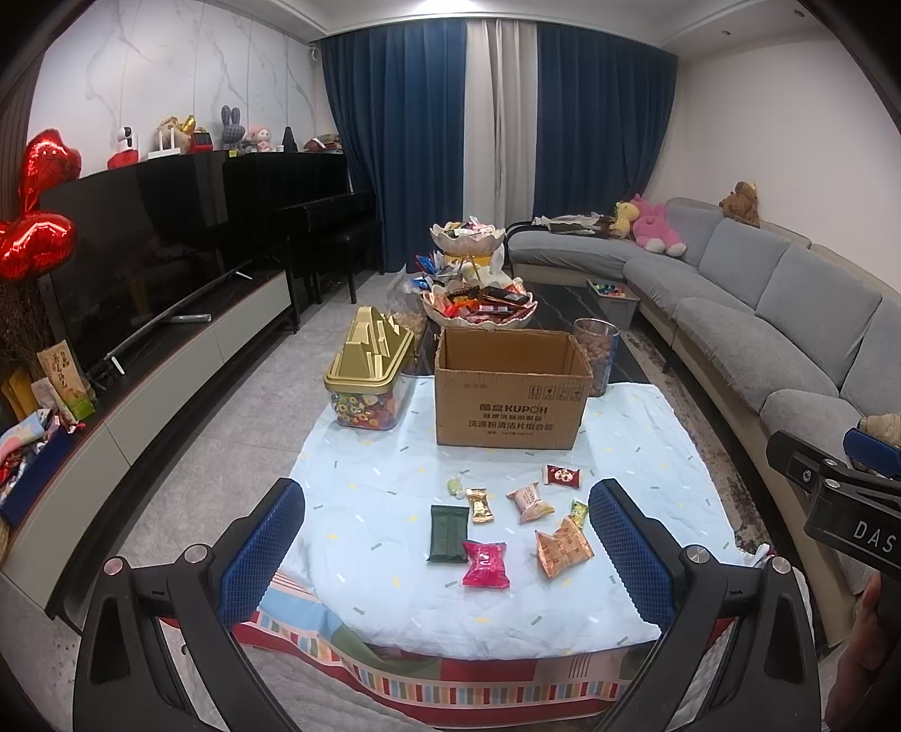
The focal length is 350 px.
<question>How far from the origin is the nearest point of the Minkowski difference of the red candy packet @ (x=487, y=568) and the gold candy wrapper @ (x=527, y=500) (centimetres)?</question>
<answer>4 centimeters.</answer>
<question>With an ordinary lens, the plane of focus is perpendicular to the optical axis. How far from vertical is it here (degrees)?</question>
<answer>31°.</answer>
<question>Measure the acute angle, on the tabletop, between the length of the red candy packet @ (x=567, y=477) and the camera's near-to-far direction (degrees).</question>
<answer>69°.</answer>
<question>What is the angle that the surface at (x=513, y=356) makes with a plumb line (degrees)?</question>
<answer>2°.</answer>
